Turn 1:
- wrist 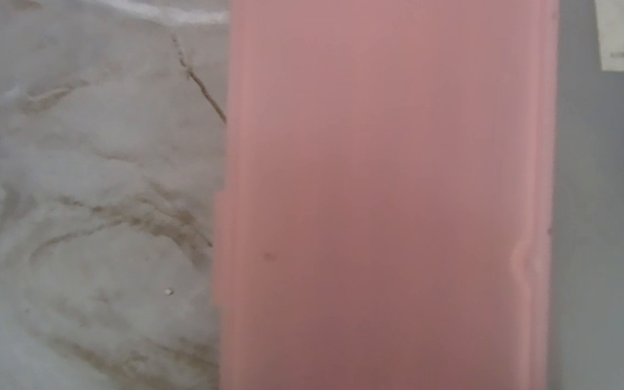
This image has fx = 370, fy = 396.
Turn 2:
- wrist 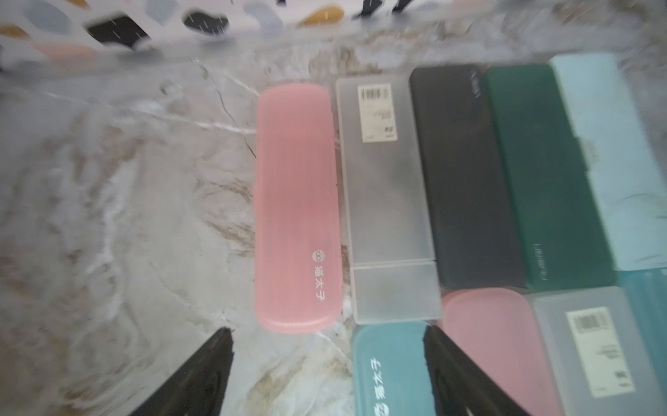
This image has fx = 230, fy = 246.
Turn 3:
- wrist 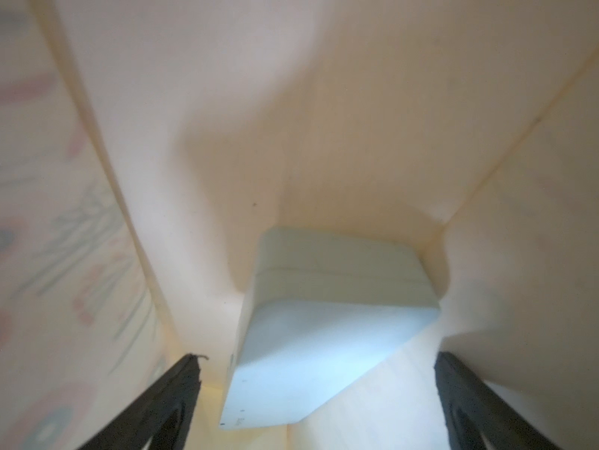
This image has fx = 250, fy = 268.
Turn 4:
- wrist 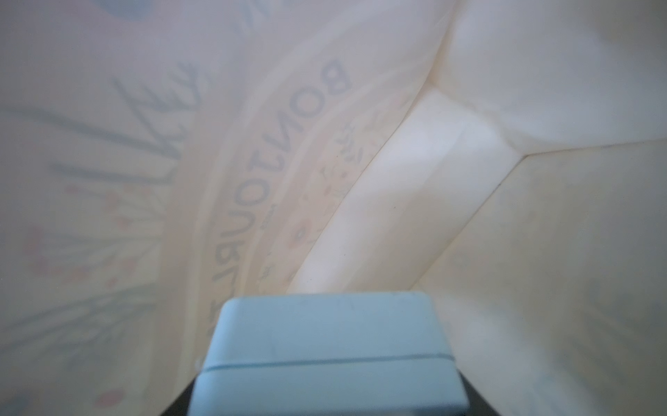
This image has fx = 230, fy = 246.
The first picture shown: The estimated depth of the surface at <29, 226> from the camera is 0.120 m.
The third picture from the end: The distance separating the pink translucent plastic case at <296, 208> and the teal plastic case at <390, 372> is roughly 0.144 m.
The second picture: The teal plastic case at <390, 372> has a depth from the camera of 0.182 m.
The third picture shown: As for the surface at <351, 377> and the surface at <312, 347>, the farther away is the surface at <351, 377>.
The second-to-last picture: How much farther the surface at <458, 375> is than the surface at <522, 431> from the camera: 0.021 m.
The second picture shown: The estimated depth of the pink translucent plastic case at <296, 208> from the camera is 0.209 m.
